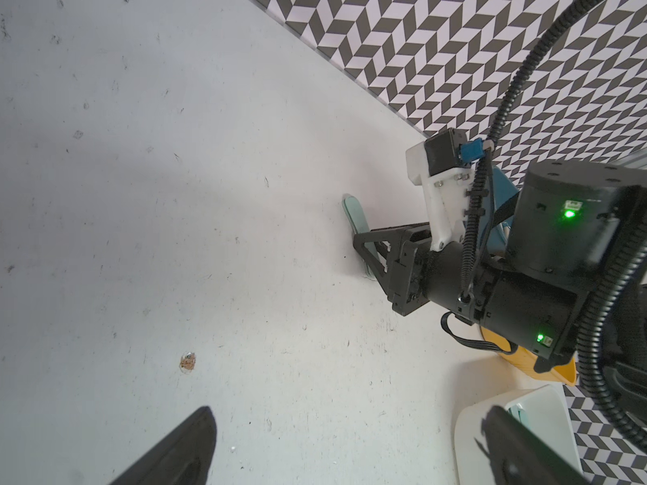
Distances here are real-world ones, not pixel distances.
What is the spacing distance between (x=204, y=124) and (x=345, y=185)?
16.9 cm

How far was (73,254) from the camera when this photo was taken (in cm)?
18.0

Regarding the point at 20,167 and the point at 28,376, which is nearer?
the point at 28,376

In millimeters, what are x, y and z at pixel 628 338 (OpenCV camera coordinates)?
(172, 50, 140)

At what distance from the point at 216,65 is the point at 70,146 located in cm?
15.5

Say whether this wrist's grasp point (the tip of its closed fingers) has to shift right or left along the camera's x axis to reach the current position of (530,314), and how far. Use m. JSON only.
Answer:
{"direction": "right", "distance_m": 0.134}

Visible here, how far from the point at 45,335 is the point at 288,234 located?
7.10 inches

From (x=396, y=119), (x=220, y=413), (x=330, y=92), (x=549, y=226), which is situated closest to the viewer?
(x=549, y=226)

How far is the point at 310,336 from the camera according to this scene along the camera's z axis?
0.256 metres

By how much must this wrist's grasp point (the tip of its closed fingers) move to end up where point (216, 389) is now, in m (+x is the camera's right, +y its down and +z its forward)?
(-0.084, 0.046, 0.107)

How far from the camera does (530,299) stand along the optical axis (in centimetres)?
17.5

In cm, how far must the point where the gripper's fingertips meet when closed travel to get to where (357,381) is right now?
19.7

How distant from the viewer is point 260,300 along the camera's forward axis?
0.240 meters

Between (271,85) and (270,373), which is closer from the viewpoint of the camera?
(270,373)

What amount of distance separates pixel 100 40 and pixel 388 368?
15.03 inches

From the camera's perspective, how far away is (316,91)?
0.378m

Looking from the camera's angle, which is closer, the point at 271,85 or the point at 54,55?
the point at 54,55

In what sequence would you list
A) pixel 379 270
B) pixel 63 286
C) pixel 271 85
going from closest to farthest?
pixel 63 286
pixel 379 270
pixel 271 85

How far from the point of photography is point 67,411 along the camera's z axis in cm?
15.5

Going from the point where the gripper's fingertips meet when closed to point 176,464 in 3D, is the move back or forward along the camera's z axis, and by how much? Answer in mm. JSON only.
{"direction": "back", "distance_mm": 21}

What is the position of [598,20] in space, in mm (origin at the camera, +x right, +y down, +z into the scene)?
(385, -294, 379)

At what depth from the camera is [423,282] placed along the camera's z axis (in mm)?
243

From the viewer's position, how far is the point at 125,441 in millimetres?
163

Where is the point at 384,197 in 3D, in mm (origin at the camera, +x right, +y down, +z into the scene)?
(93, -60, 399)

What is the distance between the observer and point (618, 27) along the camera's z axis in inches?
15.18

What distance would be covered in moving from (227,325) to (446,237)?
7.63 inches

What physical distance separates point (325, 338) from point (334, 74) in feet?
1.154
